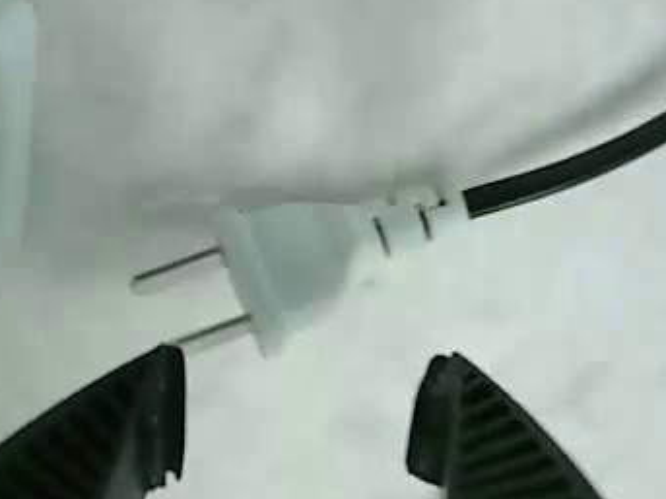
Q1. Estimate how far the loose white two-prong plug at (288, 268) lies from point (88, 26) in the physical scene. In metres, please. Just the number.
A1. 0.049

Q2. Estimate how far point (451, 334) lies from point (321, 78) in the physical scene. In metres, please. Just the number.
A2. 0.054

Q3. Estimate how far point (4, 325) lies from point (298, 96) in the physical scene. In metres, please. Just the number.
A3. 0.067

Q4. Estimate how far point (47, 22) lies from point (212, 459) in the physical scene. In metres, please. Just the number.
A4. 0.088

Q5. How far away does point (88, 26) sit from the point where this was shot? In metres, please. Just the number.
A5. 0.129

Q6. Compute the depth of the loose white two-prong plug at (288, 268) in camera coordinates. In metres, please. Just the number.
A6. 0.144

